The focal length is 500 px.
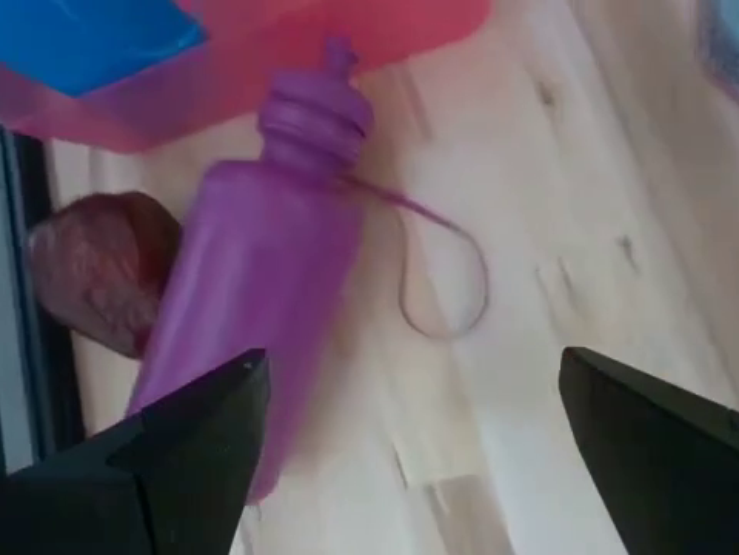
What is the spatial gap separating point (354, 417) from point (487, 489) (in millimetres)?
67

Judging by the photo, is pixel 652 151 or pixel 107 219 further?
pixel 107 219

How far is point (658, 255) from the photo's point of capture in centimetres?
19.5

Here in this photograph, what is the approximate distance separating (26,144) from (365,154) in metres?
0.237

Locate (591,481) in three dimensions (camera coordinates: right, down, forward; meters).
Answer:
(0.089, 0.082, 0.196)

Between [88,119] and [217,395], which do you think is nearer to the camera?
[217,395]

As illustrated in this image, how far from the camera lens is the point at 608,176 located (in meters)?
0.204

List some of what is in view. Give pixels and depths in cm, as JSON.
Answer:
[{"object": "bottle", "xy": [254, 310], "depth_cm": 19.1}]

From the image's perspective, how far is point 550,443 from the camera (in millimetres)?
203

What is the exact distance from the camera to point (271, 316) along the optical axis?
0.194 meters

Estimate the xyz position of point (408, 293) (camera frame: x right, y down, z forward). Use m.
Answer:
(0.018, 0.007, 0.231)

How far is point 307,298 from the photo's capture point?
200 mm

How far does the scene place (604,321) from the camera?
0.200 meters

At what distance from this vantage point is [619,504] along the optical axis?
0.280ft

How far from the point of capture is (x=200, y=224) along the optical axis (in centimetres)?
19.4

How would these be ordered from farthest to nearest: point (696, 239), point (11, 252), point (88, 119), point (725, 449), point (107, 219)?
point (11, 252)
point (88, 119)
point (107, 219)
point (696, 239)
point (725, 449)

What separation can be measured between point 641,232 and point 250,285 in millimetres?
156

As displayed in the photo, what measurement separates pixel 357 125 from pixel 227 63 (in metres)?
0.074
